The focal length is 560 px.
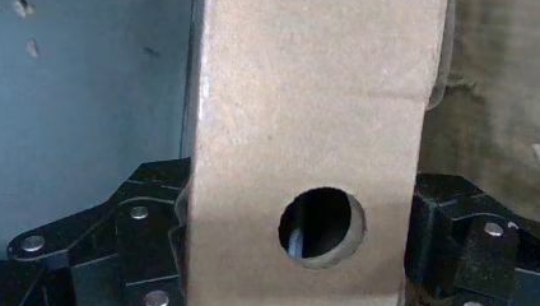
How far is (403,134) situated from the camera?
0.126m

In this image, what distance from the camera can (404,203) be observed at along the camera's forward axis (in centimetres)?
12.9

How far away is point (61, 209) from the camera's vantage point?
0.305 metres

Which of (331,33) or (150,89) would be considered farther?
(150,89)

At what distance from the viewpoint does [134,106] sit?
0.297 m

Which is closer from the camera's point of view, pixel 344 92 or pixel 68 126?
pixel 344 92

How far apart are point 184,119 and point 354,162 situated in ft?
0.634

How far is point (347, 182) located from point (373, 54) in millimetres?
29

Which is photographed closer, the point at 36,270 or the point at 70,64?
the point at 36,270

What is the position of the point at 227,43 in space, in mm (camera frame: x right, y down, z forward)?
(-9, -23, 115)

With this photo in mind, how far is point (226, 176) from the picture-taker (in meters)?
0.120

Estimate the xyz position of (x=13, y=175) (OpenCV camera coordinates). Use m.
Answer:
(-0.137, 0.012, 0.293)

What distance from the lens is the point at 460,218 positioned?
12.1 centimetres

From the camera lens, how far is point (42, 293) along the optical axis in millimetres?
97

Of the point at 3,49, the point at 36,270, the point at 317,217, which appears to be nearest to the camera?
the point at 36,270

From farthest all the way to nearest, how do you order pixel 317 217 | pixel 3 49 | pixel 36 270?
1. pixel 3 49
2. pixel 317 217
3. pixel 36 270

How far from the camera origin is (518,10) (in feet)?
0.527

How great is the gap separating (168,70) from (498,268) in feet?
0.735

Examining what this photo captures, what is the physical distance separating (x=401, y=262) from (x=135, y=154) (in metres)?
0.205

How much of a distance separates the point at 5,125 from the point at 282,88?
0.216 metres

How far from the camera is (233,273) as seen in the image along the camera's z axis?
125mm

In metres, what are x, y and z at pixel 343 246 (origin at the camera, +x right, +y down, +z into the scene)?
(0.017, 0.022, 0.134)
